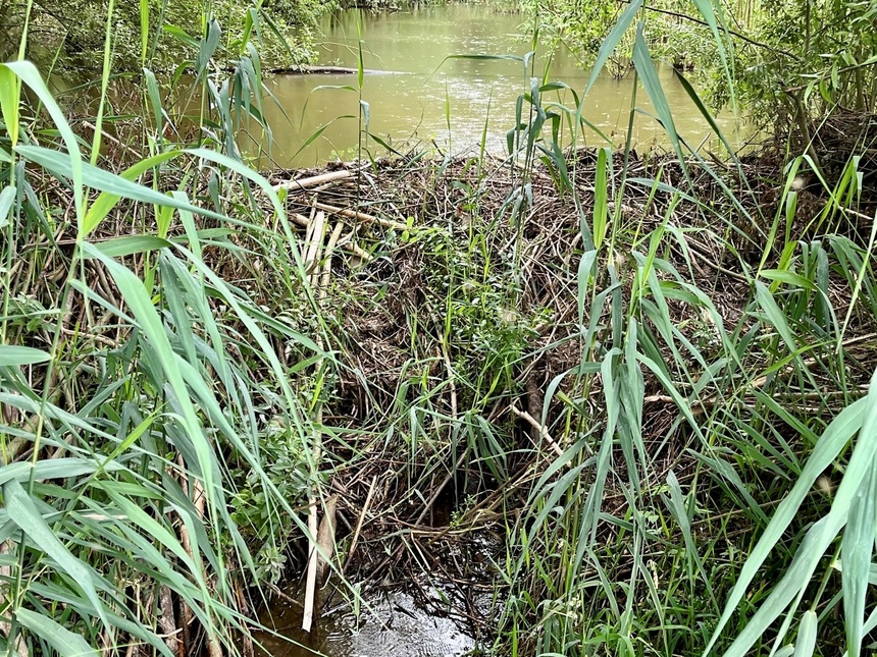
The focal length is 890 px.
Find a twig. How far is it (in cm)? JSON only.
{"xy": [360, 523], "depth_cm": 264.7}
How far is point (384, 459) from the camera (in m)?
2.821
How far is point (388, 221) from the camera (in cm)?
350.9
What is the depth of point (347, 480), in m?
2.825
